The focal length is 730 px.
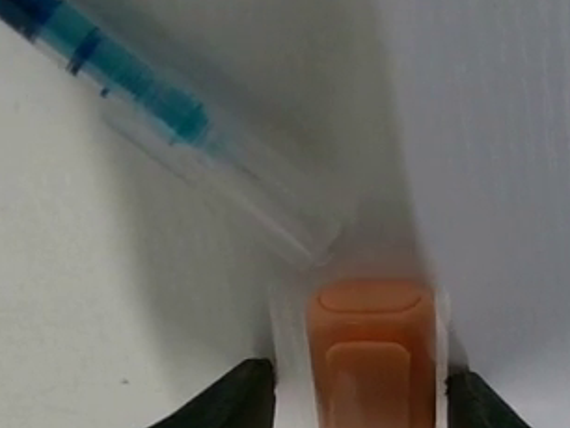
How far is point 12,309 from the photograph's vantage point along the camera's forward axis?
153 millimetres

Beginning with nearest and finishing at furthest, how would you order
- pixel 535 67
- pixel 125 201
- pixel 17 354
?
pixel 535 67 < pixel 125 201 < pixel 17 354

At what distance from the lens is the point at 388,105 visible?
0.121m

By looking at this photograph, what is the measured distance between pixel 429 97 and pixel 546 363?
2.37 inches

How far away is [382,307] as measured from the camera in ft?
0.422

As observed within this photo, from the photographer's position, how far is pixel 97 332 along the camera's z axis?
0.152m

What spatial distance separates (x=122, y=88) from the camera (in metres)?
0.121

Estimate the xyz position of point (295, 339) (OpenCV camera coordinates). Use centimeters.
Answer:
(0.2, 2.5, 14.6)

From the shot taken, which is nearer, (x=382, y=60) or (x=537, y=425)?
(x=382, y=60)

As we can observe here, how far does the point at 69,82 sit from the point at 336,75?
44 millimetres

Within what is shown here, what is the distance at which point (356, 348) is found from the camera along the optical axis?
0.127 m

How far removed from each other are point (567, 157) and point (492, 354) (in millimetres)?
43

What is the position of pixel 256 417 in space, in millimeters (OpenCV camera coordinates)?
(-5, 36, 128)

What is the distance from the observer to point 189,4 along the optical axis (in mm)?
119

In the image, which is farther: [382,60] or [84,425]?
[84,425]

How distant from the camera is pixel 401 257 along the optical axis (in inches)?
5.25

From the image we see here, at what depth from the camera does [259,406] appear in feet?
0.433

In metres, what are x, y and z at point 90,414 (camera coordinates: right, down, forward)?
(-0.042, 0.044, 0.163)

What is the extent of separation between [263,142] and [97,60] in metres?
0.028

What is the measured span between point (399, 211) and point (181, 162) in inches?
1.52

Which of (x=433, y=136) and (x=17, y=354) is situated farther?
(x=17, y=354)

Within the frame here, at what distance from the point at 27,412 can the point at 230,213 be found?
72 millimetres

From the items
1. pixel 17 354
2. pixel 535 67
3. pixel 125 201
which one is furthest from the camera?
pixel 17 354
